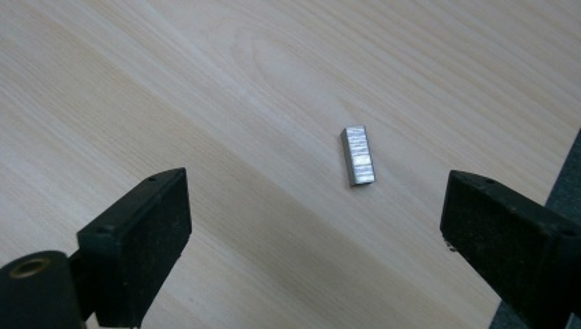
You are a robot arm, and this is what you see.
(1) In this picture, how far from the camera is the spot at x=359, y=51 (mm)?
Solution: 202 mm.
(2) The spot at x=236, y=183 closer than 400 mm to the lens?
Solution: Yes.
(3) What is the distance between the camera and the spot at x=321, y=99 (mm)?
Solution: 191 mm.
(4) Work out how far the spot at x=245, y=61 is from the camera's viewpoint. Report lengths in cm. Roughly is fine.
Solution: 19 cm.
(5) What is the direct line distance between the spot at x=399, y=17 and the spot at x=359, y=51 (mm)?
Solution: 44 mm.
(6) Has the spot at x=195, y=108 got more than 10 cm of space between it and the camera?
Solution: Yes.
